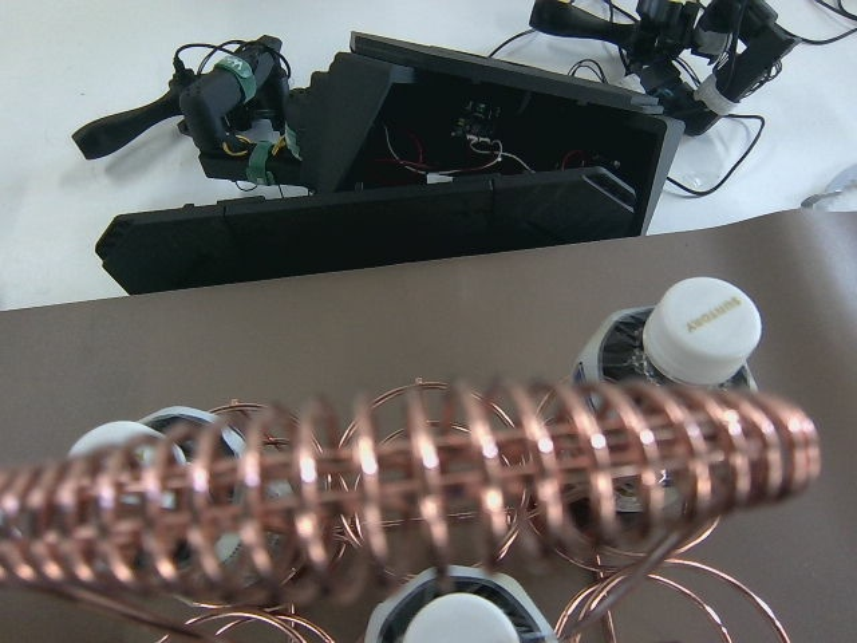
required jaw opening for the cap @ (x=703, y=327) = 3.0 centimeters.
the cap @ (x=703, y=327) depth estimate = 18.9 centimeters.
